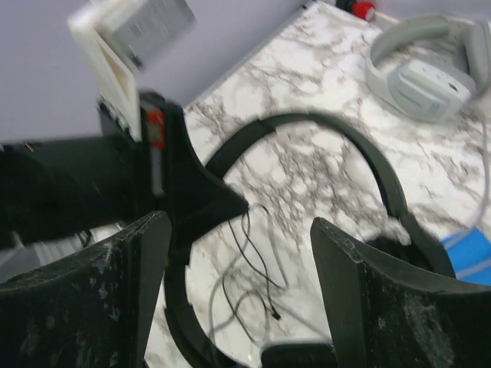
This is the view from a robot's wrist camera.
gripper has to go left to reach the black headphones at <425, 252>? no
